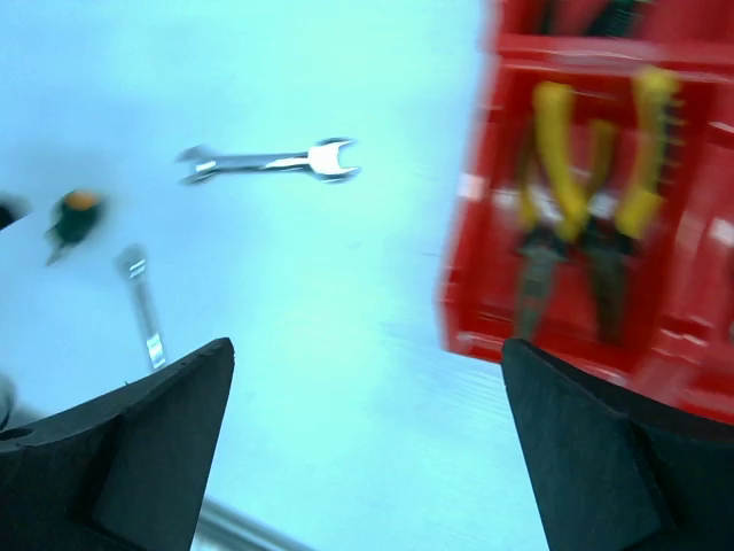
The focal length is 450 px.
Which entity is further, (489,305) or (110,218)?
(110,218)

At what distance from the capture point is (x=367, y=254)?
1.179 feet

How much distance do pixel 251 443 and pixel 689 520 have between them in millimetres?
396

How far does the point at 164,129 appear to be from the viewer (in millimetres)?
434

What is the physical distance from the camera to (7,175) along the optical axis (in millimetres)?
528

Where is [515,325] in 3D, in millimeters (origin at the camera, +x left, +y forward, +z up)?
(-94, 296, -31)

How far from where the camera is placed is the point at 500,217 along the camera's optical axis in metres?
0.314

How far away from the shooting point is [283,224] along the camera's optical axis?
0.387m

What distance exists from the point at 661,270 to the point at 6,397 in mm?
693

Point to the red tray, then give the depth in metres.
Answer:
(482, 309), 0.319 metres

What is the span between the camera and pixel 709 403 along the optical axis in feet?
0.804

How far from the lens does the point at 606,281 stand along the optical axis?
277 millimetres

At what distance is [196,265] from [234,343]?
0.083m

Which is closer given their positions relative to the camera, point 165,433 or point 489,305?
point 165,433

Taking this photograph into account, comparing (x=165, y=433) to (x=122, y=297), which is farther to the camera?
(x=122, y=297)

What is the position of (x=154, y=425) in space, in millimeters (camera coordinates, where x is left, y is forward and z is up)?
(46, 94, -31)

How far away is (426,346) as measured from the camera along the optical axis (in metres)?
0.344

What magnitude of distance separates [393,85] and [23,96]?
0.452 metres
